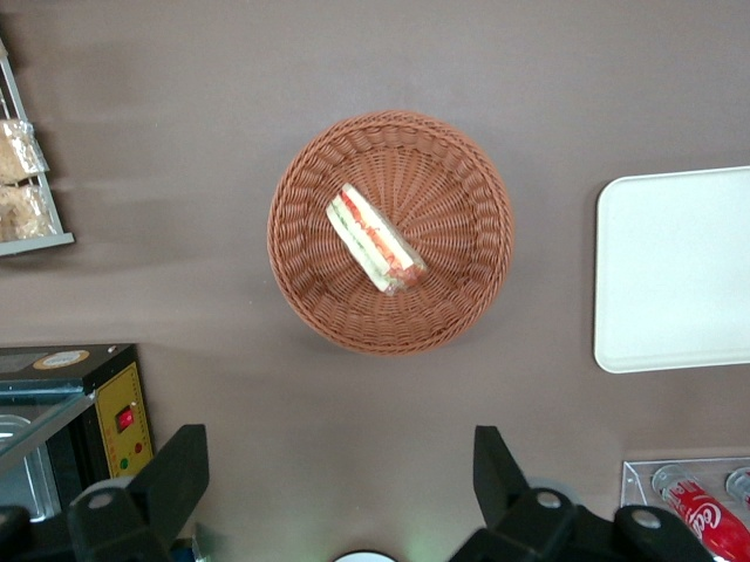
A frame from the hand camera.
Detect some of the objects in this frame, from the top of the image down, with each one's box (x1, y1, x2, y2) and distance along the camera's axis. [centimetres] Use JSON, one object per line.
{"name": "brown wicker basket", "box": [268, 110, 513, 355], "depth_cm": 56.2}
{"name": "white tray", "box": [594, 166, 750, 373], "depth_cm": 60.1}
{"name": "packaged bread", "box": [326, 184, 427, 295], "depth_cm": 48.5}
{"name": "packaged bread", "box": [0, 185, 56, 241], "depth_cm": 55.3}
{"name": "clear plastic bin", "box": [0, 414, 60, 522], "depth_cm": 54.8}
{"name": "red soda bottle", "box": [652, 465, 750, 562], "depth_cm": 55.9}

